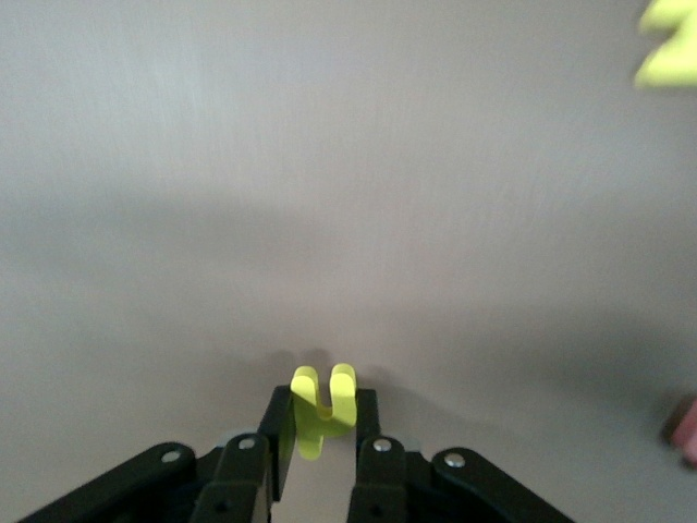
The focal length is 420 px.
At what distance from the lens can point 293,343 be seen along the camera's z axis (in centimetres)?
17.8

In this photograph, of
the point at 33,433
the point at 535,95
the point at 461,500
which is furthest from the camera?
the point at 33,433

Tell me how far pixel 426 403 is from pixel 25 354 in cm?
17.6

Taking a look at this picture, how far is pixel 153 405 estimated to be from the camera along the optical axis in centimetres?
18.4

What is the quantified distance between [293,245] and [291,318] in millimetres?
31

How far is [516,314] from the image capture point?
17.3 centimetres

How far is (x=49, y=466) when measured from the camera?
18.9 cm

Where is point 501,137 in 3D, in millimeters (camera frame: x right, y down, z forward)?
(59, -50, 166)

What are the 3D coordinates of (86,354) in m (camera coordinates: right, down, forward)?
(-0.116, 0.039, 0.183)

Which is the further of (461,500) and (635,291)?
(635,291)

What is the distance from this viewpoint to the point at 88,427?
18.6cm

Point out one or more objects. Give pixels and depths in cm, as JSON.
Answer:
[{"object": "small hooked yellow letter", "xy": [321, 409], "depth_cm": 15.4}]

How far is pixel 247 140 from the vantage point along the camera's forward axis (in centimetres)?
17.0

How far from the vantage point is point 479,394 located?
177mm

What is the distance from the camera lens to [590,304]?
0.561 ft

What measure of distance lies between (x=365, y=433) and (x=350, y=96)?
4.88 inches

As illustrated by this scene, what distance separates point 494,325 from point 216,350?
0.386 feet

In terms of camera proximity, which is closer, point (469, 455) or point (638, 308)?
point (469, 455)
